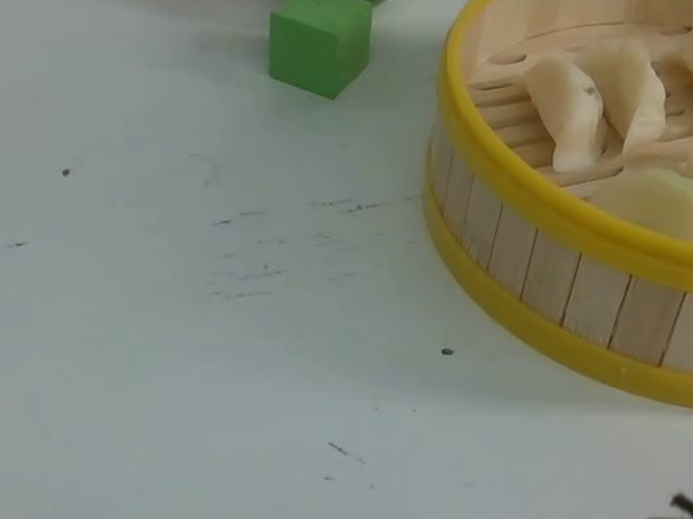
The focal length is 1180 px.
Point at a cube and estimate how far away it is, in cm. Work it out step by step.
Pixel: (320, 19)
Edges: (270, 24), (367, 56)
Apparent size = sqrt((367 - 270)^2 + (56 - 24)^2) = 102 px
Real size: about 4.7 cm
Depth = focal length * real size / apparent size = 1180 * 4.7 / 102 = 54.4 cm
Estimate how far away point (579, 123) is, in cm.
46.0
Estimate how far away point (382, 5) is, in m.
0.602
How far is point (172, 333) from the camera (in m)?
0.425
